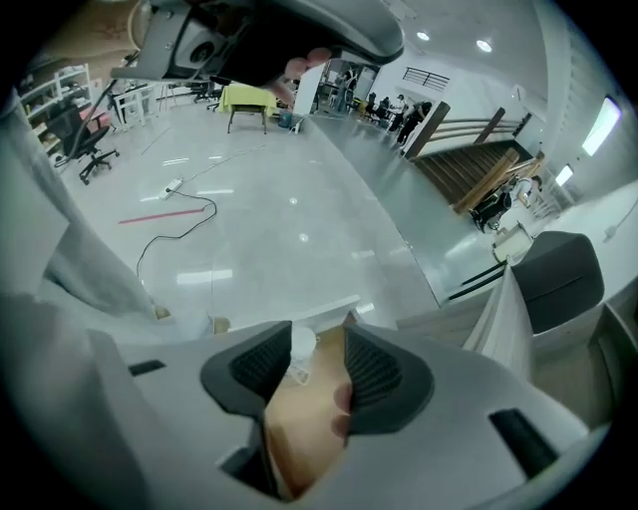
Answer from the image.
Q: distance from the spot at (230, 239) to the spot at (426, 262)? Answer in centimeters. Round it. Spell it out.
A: one hundred twenty-four centimetres
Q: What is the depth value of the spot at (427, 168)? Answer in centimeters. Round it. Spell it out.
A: two hundred seventeen centimetres
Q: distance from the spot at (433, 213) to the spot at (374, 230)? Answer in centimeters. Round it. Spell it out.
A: eighty-five centimetres
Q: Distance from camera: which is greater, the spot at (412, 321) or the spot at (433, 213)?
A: the spot at (433, 213)
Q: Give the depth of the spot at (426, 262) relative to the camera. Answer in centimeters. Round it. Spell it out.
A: eighty-four centimetres
